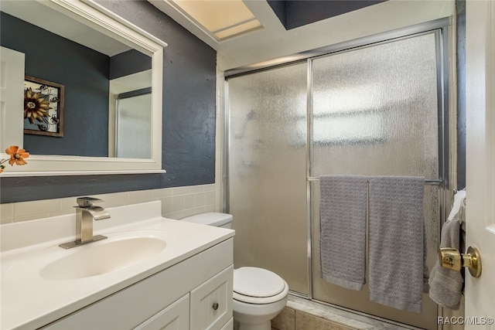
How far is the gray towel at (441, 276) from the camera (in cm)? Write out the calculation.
Opposite edges: (446, 221), (445, 308)
Real size ≈ 35.9 cm
Size in pixels = √((446 - 445)² + (308 - 221)²) = 87 px
Focal length ≈ 230 px
Distance = focal length · real size / size in pixels = 230 · 35.9 / 87 = 94.9 cm
